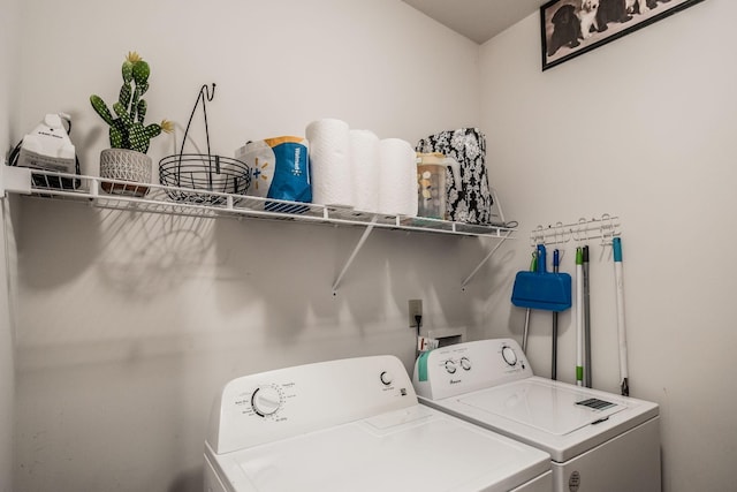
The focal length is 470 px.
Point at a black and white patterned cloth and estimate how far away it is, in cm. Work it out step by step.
Position in the image: (471, 173)
Endpoints: (451, 130), (480, 224)
Size in the image = sqrt((480 - 451)^2 + (224 - 130)^2) = 98 px
True size ≈ 39.6 cm
Distance = focal length * true size / size in the image = 470 * 39.6 / 98 = 189.9 cm
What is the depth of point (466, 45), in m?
2.44
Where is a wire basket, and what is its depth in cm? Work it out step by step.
Position in the image: (203, 168)
Endpoints: (202, 86), (207, 203)
Size in the image = sqrt((207 - 202)^2 + (203 - 86)^2) = 117 px
True size ≈ 36.6 cm
Distance = focal length * true size / size in the image = 470 * 36.6 / 117 = 147.0 cm
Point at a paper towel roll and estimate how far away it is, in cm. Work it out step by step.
Position in the image: (331, 163)
Endpoints: (325, 119), (335, 204)
Size in the image = sqrt((335 - 325)^2 + (204 - 119)^2) = 86 px
True size ≈ 26.6 cm
Distance = focal length * true size / size in the image = 470 * 26.6 / 86 = 145.4 cm
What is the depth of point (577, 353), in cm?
192.8
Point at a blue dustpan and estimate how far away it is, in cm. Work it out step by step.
Position in the image: (542, 288)
Endpoints: (515, 282), (570, 293)
Size in the image = sqrt((570 - 515)^2 + (293 - 282)^2) = 56 px
True size ≈ 24.3 cm
Distance = focal length * true size / size in the image = 470 * 24.3 / 56 = 203.9 cm
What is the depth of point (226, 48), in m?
1.63
